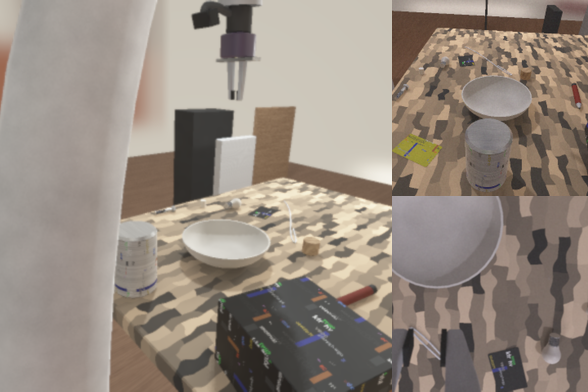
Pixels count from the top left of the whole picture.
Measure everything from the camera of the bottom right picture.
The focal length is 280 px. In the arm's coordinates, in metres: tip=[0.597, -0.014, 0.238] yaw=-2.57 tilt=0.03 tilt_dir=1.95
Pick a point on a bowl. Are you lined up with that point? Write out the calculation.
Bowl: at (435, 222)
Spot straight below the gripper: (446, 229)
Error right in the picture ≈ -0.015 m
Error up in the picture ≈ 0.010 m
Picture right, in the arm's axes = (cos(yaw), sin(yaw)) = (cos(-2.57), sin(-2.57)) = (-0.841, -0.541)
Picture up, in the arm's axes = (-sin(yaw), cos(yaw)) = (0.541, -0.841)
Move = error right × picture right + error up × picture up = -0.015 × (-0.841, -0.541) + 0.010 × (0.541, -0.841) = (0.018, 0.000) m
Target = tip + move = (0.597, -0.014) + (0.018, 0.000) = (0.615, -0.014) m
Length of the move = √(0.018² + 0.000²) = 0.018 m
Lined up (within 0.02 m)? 0.018 < 0.02, so yes
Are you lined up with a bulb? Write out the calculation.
Bulb: at (552, 349)
Spot straight below the gripper: (446, 229)
Error right in the picture ≈ 0.172 m
Error up in the picture ≈ -0.187 m
Picture right, in the arm's axes = (cos(yaw), sin(yaw)) = (cos(-2.57), sin(-2.57)) = (-0.841, -0.541)
Picture up, in the arm's axes = (-sin(yaw), cos(yaw)) = (0.541, -0.841)
Move = error right × picture right + error up × picture up = 0.172 × (-0.841, -0.541) + (-0.187) × (0.541, -0.841) = (-0.246, 0.064) m
Target = tip + move = (0.597, -0.014) + (-0.246, 0.064) = (0.351, 0.050) m
Length of the move = √((-0.246)² + 0.064²) = 0.254 m
Lined up (within 0.02 m)? 0.254 ≥ 0.02, so no
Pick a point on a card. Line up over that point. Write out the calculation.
Card: at (508, 370)
Spot straight below the gripper: (446, 229)
Error right in the picture ≈ 0.110 m
Error up in the picture ≈ -0.245 m
Picture right, in the arm's axes = (cos(yaw), sin(yaw)) = (cos(-2.57), sin(-2.57)) = (-0.841, -0.541)
Picture up, in the arm's axes = (-sin(yaw), cos(yaw)) = (0.541, -0.841)
Move = error right × picture right + error up × picture up = 0.110 × (-0.841, -0.541) + (-0.245) × (0.541, -0.841) = (-0.225, 0.147) m
Target = tip + move = (0.597, -0.014) + (-0.225, 0.147) = (0.372, 0.133) m
Length of the move = √((-0.225)² + 0.147²) = 0.269 m
Lined up before the move (within 0.02 m)? 0.269 ≥ 0.02, so no
